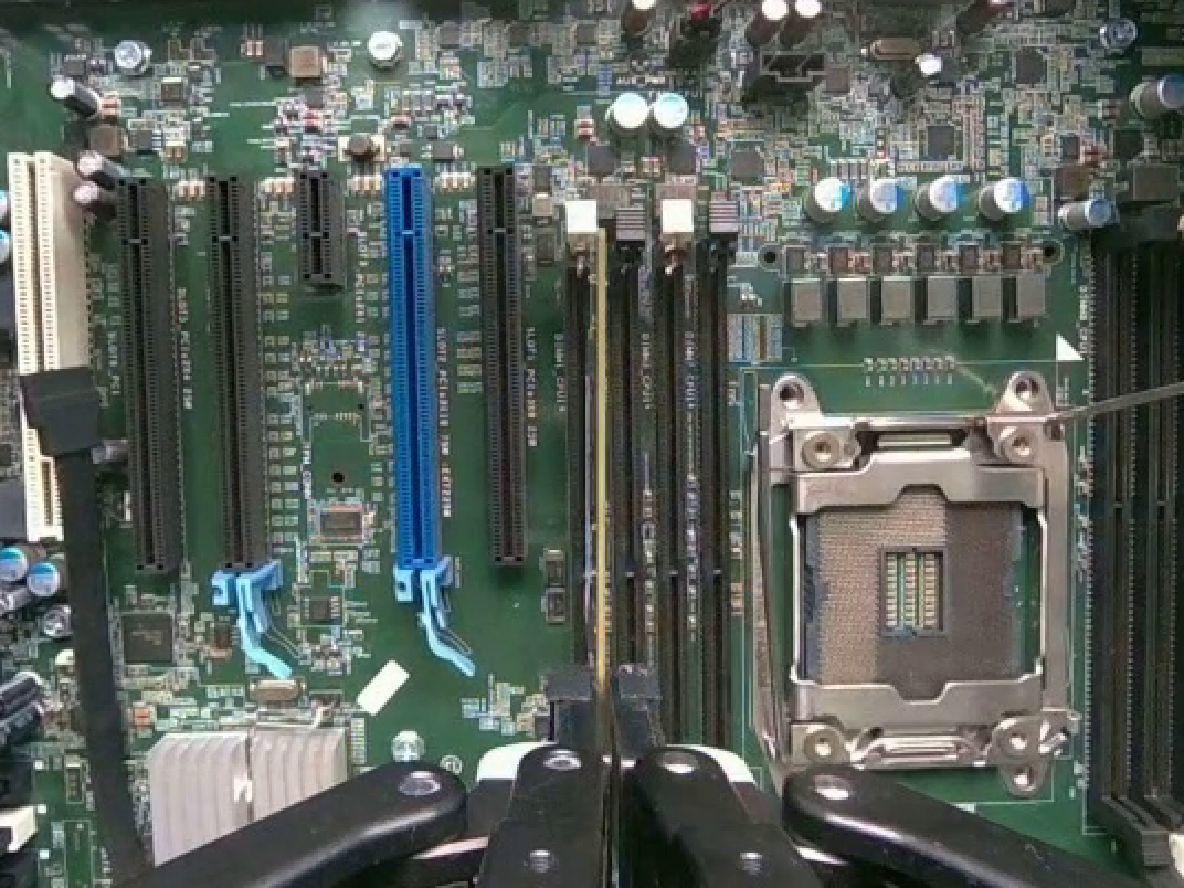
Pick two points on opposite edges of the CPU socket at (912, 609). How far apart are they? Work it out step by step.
Real size ≈ 8.5 cm
Endpoints: (907, 415), (917, 768)
Size in pixels = √((917 − 907)² + (768 − 415)²) = 353 px
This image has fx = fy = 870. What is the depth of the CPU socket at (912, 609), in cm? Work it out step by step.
Depth = focal length × real size ÷ size in pixels = 870 × 8.5 ÷ 353 = 20.9 cm
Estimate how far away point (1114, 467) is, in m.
0.206
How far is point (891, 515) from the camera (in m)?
0.205
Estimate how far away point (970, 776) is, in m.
0.211
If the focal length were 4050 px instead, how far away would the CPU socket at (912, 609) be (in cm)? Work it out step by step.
Depth = focal length × real size ÷ size in pixels = 4050 × 8.5 ÷ 353 = 97.5 cm
